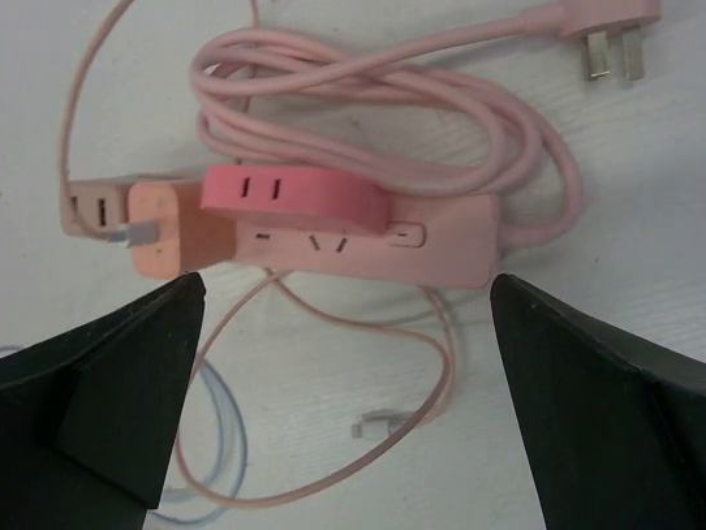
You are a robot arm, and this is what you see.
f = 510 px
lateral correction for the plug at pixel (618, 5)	Right.
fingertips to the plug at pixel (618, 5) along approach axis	3.8 in.
